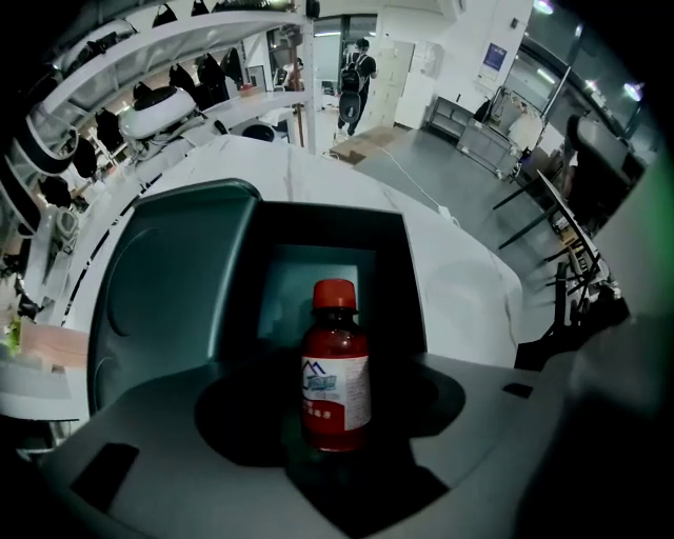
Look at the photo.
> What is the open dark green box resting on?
A white table
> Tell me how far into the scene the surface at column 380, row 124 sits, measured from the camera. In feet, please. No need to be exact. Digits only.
8
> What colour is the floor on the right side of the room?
The floor there is grey.
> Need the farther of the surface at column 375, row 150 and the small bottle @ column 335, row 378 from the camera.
surface at column 375, row 150
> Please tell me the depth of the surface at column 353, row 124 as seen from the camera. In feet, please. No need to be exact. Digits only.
6
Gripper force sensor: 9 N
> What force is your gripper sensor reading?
9 N
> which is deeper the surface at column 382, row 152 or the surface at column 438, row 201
surface at column 382, row 152
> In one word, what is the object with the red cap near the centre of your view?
Bottle
